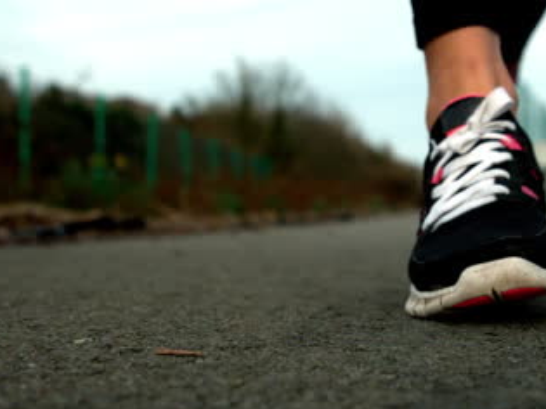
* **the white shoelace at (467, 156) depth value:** 26in
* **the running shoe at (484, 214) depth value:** 24in
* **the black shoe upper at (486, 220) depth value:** 24in
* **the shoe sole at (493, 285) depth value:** 23in
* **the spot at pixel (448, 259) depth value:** 24in
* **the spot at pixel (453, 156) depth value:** 26in
